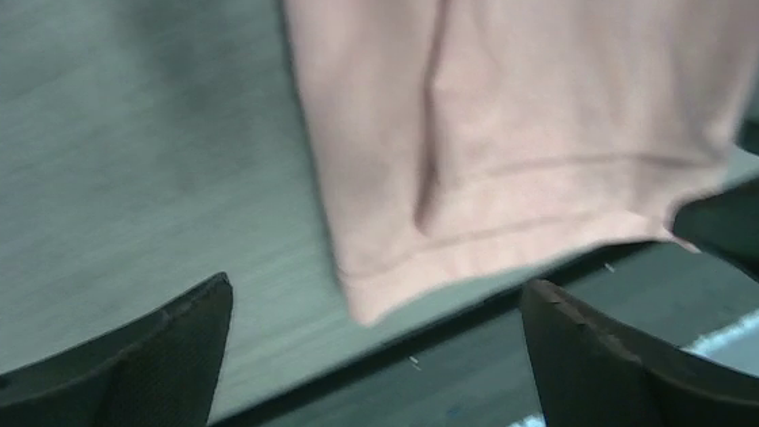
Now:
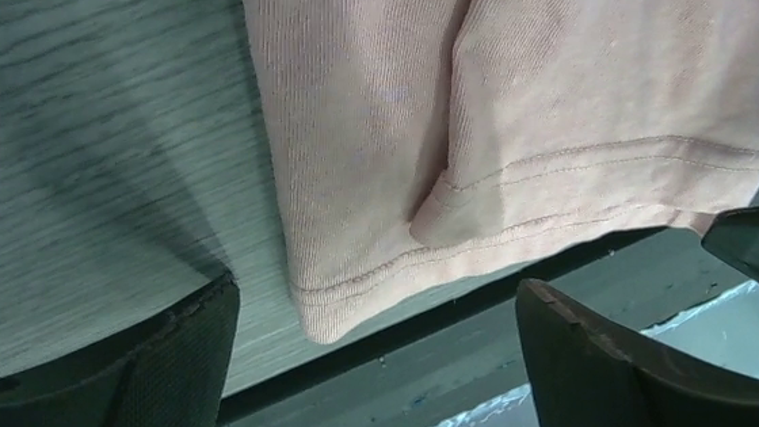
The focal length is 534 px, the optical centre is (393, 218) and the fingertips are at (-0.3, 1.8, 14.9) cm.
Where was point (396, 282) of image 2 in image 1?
[414, 274]
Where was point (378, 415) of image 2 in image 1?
[417, 423]
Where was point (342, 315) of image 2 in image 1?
[376, 299]
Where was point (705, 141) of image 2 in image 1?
[649, 156]
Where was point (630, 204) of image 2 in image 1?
[601, 210]
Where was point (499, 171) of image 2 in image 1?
[480, 180]
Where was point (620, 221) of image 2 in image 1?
[599, 229]
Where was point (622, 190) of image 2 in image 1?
[589, 199]
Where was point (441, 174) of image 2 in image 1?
[434, 181]
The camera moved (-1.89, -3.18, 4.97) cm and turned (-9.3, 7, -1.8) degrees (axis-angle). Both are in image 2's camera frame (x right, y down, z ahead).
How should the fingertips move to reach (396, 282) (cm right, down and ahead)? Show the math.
Match in image 1: (414, 274)
Lens distortion: small
With the camera's turn undone = (414, 274) rotated by (9.3, -7, 1.8) degrees = (348, 187)
Shift in y = 187 - 282 = -95 px
Pixels from centre = 187 - 218 = -31 px
Depth = (focal length * move down - pixels from centre * move ahead) / shift = (534 * (-3.18) - (-31) * 4.97) / (-95) = (-1698.12 - (-154.07)) / (-95) = -1544.05 / (-95) = 16.3 cm
Right of the camera = (x - centre x) * depth / focal length = (396 - 393) * 16.3 / 534 = 0.1 cm
Down from the camera = (y - centre y) * depth / focal length = (282 - 218) * 16.3 / 534 = 2.0 cm
Offset = (right, down, depth) - fingertips = (0.1, 2.0, 16.3) - (-0.3, 1.8, 14.9) = (0.4, 0.2, 1.4) cm
Would closing now pinch that exact spot? maybe
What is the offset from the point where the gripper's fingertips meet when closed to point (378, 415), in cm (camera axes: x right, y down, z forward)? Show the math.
Match in image 1: (417, 423)
Lens distortion: small
With the camera's turn undone = (417, 423) rotated by (9.3, -7, 1.8) degrees = (347, 329)
Shift in y = 329 - 415 = -86 px
Pixels from centre = 329 - 218 = 111 px
Depth = (focal length * move down - pixels from centre * move ahead) / shift = (534 * (-3.18) - 111 * 4.97) / (-86) = (-1698.12 - 551.67) / (-86) = -2249.79 / (-86) = 26.2 cm
Right of the camera = (x - centre x) * depth / focal length = (378 - 393) * 26.2 / 534 = -0.7 cm
Down from the camera = (y - centre y) * depth / focal length = (415 - 218) * 26.2 / 534 = 9.7 cm
Offset = (right, down, depth) - fingertips = (-0.7, 9.7, 26.2) - (-0.3, 1.8, 14.9) = (-0.4, 7.9, 11.3) cm
Would closing now pinch that exact spot? no
